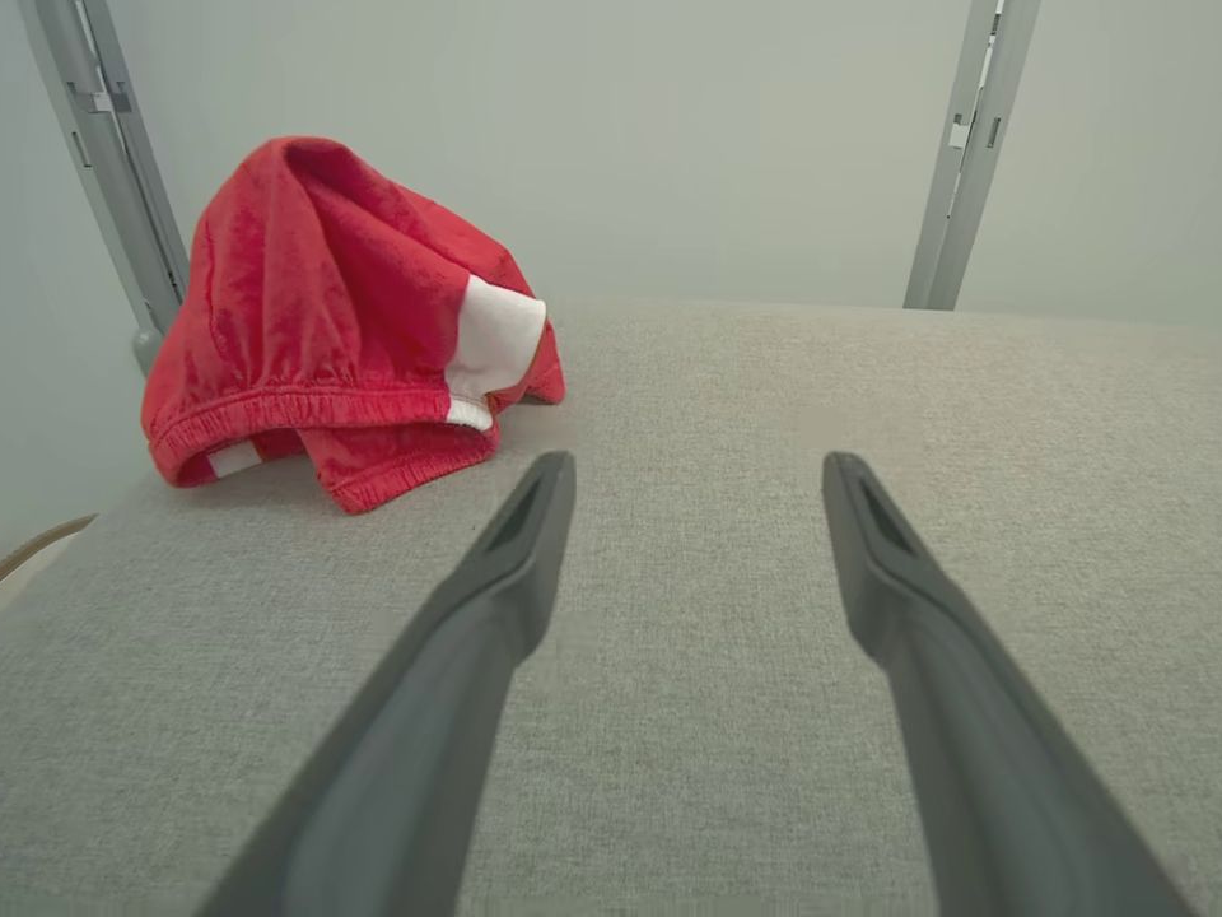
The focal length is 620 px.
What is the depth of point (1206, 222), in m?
0.780
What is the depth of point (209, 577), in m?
0.254
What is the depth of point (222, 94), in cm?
70.5
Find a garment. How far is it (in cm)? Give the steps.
Position in the image: (358, 341)
Opposite edges: (324, 487), (417, 195)
Apparent size = sqrt((417 - 324)^2 + (487 - 195)^2) = 306 px
True size ≈ 13.5 cm
Distance from the camera = focal length * true size / apparent size = 620 * 13.5 / 306 = 27.4 cm
